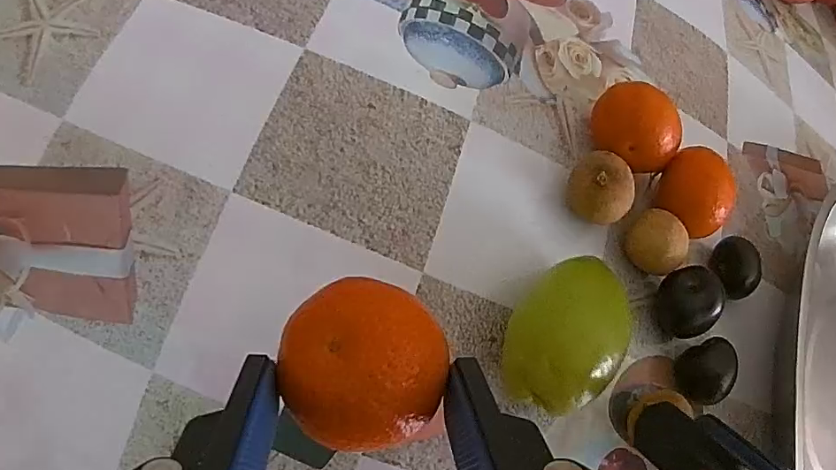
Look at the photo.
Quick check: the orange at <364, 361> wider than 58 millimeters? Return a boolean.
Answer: false
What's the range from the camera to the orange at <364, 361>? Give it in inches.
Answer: 4.2 inches
